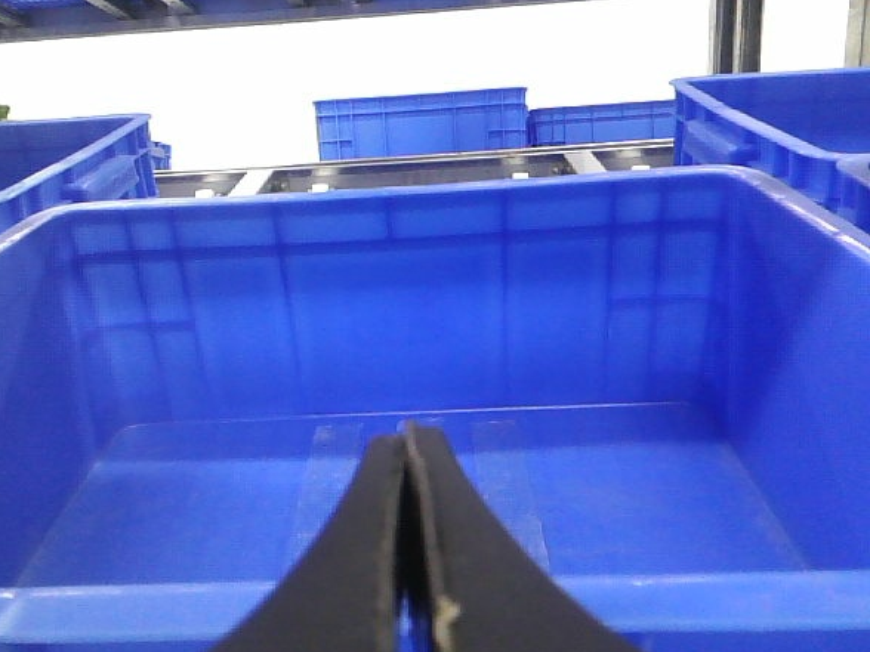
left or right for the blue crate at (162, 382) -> Left
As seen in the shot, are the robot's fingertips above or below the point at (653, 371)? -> Below
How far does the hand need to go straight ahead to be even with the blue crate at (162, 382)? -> 329 mm
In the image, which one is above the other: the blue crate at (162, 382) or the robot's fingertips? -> The blue crate at (162, 382)
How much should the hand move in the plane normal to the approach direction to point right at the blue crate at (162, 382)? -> 153 mm left, 154 mm down
